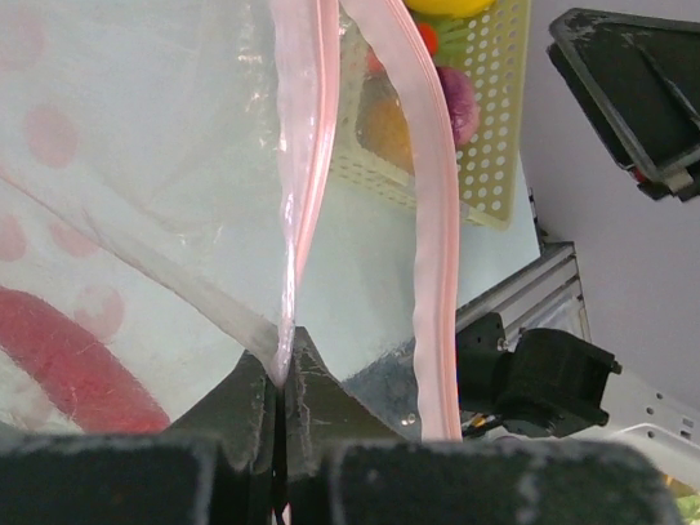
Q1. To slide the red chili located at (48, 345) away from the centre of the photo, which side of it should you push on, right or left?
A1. right

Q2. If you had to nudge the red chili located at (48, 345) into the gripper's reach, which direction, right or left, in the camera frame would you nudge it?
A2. right

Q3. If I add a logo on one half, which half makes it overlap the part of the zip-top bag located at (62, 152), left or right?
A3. left

